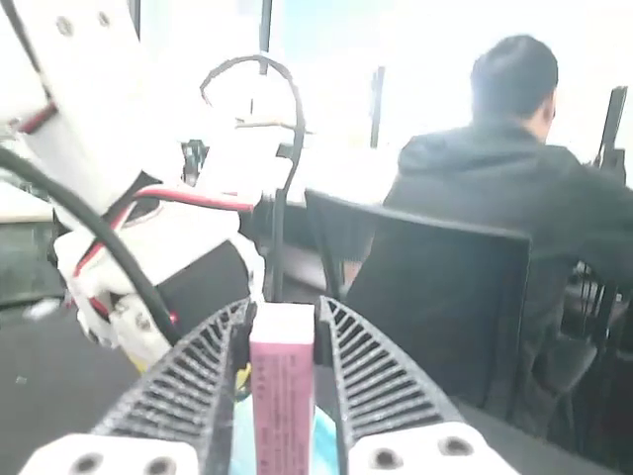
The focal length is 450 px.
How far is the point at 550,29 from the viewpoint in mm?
2169

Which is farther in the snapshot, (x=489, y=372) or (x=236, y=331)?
(x=489, y=372)

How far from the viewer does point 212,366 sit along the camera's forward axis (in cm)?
10.1

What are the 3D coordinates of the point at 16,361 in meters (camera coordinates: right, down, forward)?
(-0.324, 0.141, 0.494)

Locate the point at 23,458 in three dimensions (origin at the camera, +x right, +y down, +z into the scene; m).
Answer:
(-0.229, 0.179, 0.354)

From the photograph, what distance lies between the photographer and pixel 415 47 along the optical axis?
102.60 inches

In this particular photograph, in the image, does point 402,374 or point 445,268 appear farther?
point 445,268

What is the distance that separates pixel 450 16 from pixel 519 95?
1.890 meters

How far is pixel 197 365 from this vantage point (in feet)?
0.329

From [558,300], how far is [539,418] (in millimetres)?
197

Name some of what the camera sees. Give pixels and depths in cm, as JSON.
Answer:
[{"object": "pink block", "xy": [282, 397], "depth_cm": 12.9}]

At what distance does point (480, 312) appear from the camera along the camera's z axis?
27.56 inches

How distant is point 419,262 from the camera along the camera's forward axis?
749 mm

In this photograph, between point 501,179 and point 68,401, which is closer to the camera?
point 68,401

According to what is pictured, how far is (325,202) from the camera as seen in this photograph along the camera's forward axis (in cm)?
86.4

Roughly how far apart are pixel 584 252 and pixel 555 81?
347 millimetres

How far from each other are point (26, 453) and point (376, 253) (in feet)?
1.926

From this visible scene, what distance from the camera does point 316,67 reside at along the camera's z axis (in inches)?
118.97
